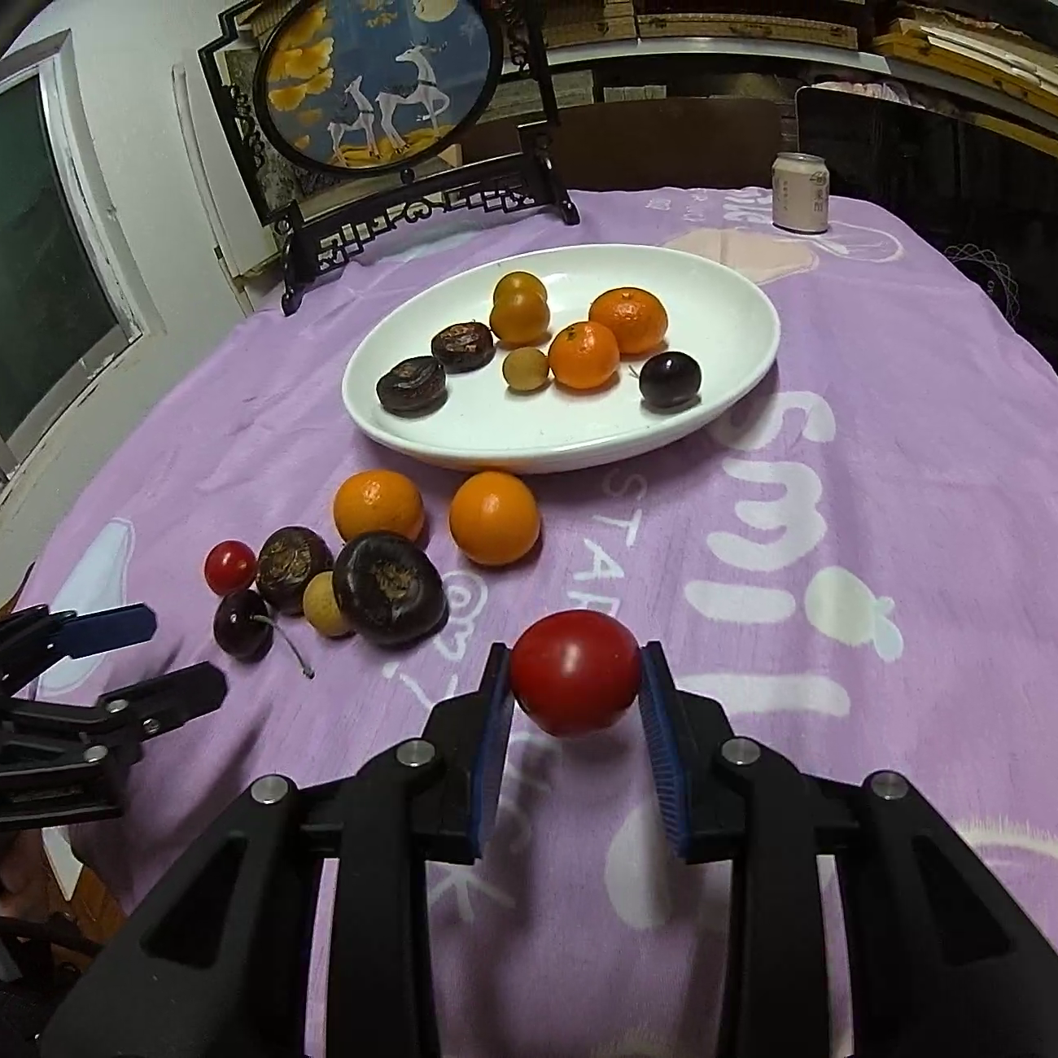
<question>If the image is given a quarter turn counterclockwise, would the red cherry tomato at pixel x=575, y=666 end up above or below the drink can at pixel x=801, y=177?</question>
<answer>Below.</answer>
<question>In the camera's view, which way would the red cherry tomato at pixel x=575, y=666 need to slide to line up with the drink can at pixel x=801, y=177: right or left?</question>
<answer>Right.</answer>
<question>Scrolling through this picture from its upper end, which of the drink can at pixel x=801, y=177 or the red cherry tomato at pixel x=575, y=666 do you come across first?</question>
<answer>The drink can.</answer>
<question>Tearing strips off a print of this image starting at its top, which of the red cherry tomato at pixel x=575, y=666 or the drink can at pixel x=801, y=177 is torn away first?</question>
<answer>The drink can.</answer>
